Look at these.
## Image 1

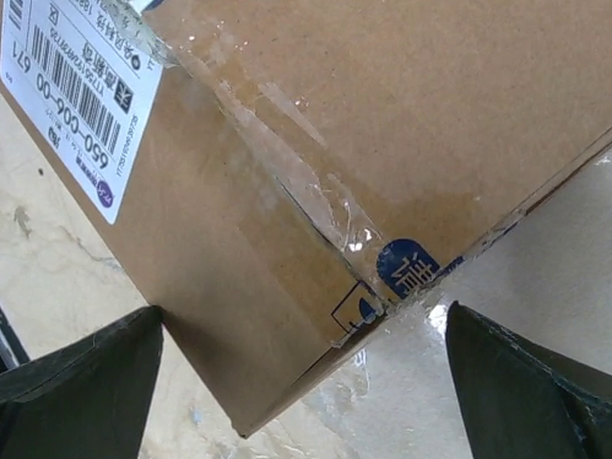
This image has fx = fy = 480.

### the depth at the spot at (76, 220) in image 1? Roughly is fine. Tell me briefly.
Around 302mm.

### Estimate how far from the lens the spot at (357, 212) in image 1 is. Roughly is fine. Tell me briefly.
Close to 105mm.

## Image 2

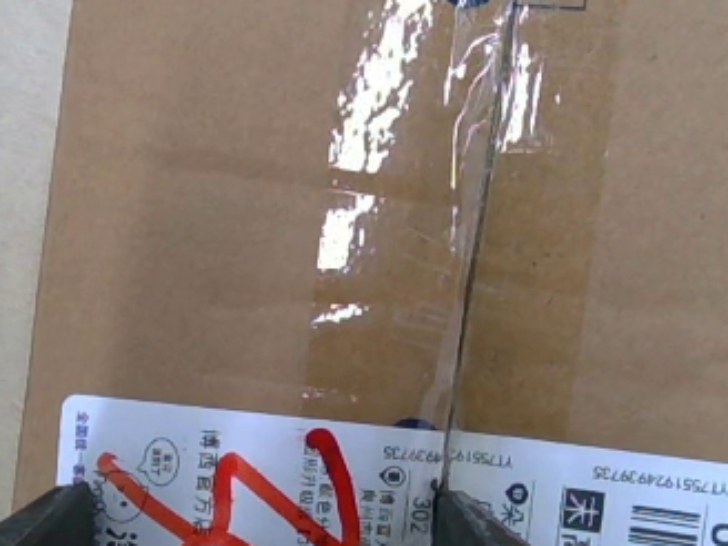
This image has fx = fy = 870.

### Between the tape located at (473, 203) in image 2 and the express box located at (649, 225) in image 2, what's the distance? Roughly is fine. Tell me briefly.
Close to 28mm.

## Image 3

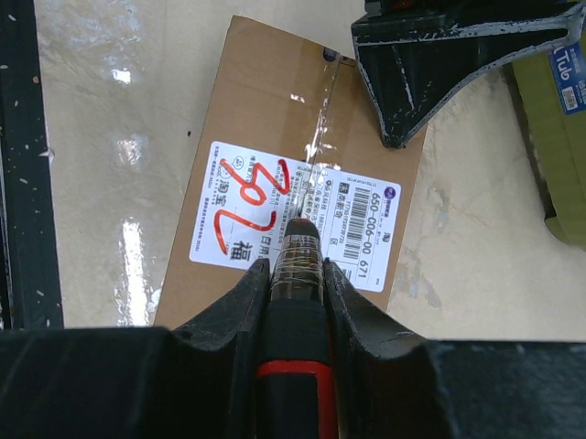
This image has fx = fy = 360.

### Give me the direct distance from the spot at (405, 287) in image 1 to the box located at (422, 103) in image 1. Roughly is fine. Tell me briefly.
About 38mm, straight-line.

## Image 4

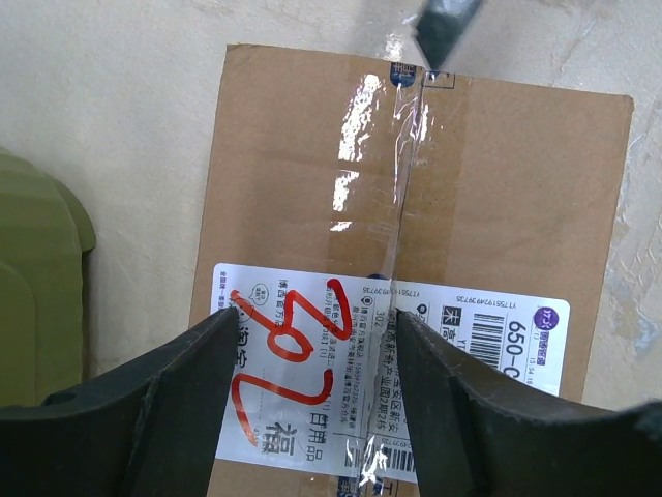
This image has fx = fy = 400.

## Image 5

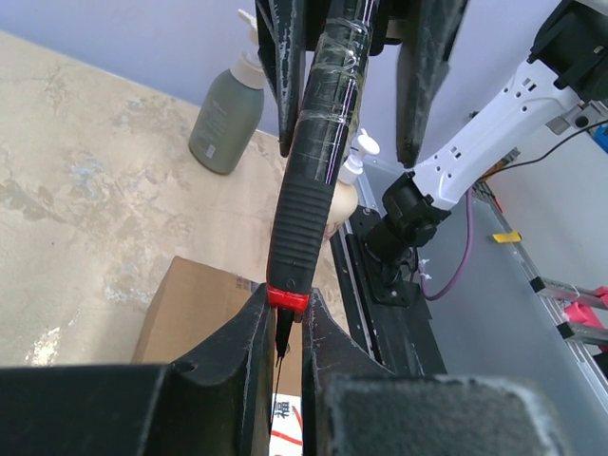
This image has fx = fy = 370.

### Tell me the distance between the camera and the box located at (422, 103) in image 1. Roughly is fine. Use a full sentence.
The camera is 98mm from the box located at (422, 103) in image 1.

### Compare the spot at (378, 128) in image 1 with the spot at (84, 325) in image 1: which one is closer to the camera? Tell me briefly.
The nearer one is the spot at (378, 128) in image 1.

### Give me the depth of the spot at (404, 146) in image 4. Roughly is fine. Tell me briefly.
143mm from the camera.

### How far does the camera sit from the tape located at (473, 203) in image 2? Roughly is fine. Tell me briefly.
About 144mm.

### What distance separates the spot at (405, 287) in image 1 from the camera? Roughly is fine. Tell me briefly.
Maybe 103mm.

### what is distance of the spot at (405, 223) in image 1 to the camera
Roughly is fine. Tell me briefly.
About 102mm.

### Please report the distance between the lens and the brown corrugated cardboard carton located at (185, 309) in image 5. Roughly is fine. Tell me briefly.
Estimated at 286mm.

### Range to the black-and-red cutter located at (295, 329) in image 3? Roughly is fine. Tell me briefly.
97mm from the camera.

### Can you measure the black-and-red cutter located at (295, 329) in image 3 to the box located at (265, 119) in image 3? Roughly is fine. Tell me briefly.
Roughly 162mm.

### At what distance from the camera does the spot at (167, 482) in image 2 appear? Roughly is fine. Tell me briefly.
Estimated at 144mm.

